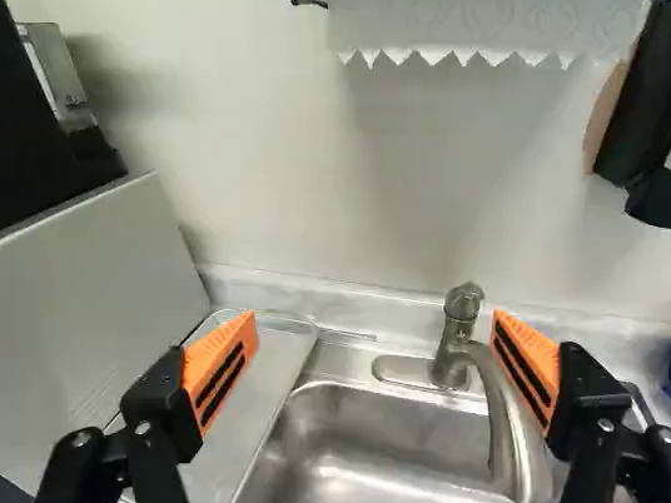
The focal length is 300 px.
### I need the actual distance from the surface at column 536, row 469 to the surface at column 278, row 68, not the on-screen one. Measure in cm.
51 cm.

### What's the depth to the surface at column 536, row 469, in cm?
22 cm.

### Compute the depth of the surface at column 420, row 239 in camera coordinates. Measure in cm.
47 cm.

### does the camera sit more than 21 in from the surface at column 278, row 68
No.

